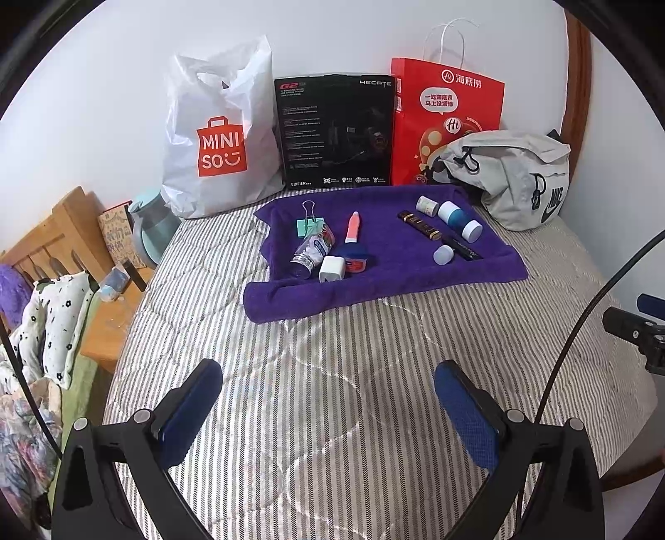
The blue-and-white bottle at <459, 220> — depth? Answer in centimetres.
I'd estimate 35.3 centimetres.

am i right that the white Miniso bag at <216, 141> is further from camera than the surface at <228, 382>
Yes

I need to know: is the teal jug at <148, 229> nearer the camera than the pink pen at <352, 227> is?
No

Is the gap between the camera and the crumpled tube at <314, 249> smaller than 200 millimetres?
No

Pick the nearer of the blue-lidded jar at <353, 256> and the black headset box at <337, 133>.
the blue-lidded jar

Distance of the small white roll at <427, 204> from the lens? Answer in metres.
Around 0.392 metres.

